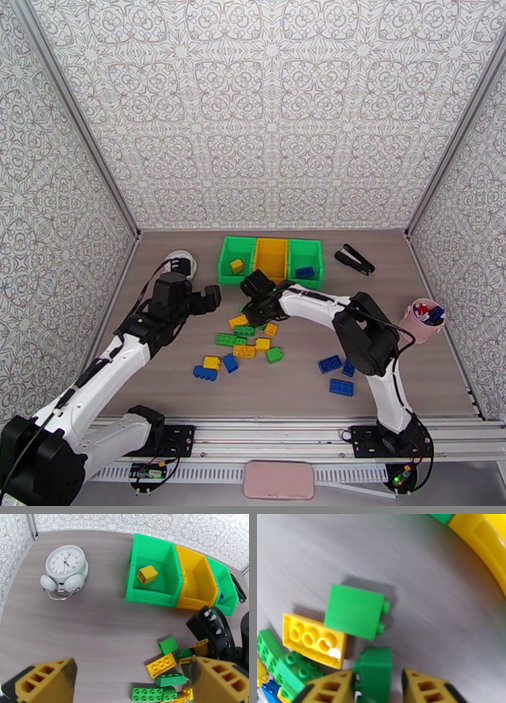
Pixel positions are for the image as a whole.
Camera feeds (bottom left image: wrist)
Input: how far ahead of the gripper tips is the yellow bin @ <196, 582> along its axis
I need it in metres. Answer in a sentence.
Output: To be level with the yellow bin @ <196, 582>, the gripper must still advance 0.316m.
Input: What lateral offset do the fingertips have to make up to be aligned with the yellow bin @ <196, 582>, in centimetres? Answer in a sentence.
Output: I need to move sideways to line up with the yellow bin @ <196, 582>, and the move is 21.6cm to the right.
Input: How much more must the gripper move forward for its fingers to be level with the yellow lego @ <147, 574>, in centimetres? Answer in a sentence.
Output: The approach depth from the fingertips to the yellow lego @ <147, 574> is about 25.2cm.
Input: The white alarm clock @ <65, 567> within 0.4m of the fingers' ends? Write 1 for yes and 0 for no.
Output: 1
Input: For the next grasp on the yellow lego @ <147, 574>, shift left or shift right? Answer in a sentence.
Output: In this image, the yellow lego @ <147, 574> sits on the gripper's right.
